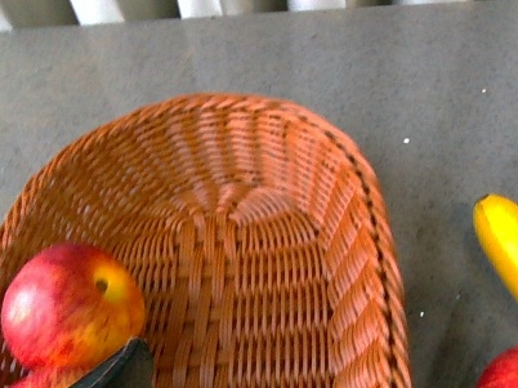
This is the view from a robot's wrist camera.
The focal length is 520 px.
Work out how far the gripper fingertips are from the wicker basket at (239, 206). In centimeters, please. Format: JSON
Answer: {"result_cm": 29.1}
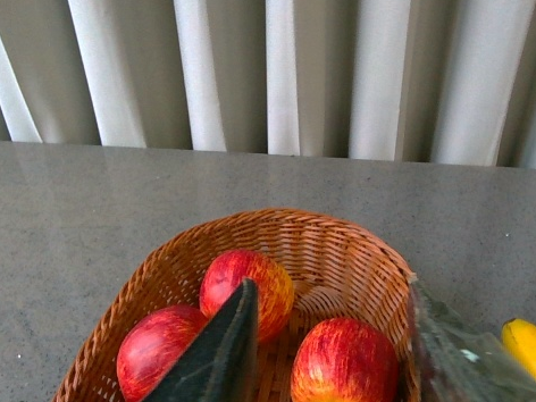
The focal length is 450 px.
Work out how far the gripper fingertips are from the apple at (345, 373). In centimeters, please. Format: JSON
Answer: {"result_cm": 19.2}
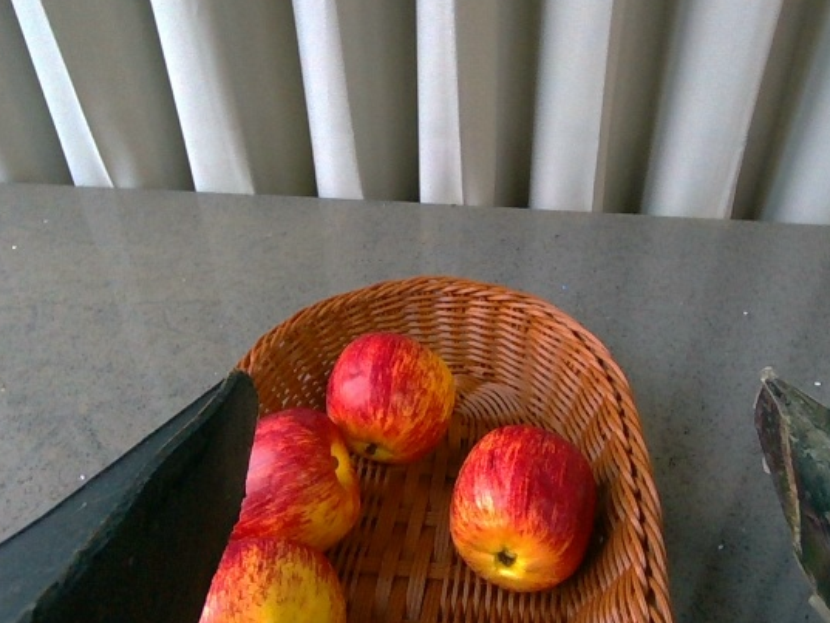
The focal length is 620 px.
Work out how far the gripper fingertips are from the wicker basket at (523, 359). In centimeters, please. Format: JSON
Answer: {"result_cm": 32.4}
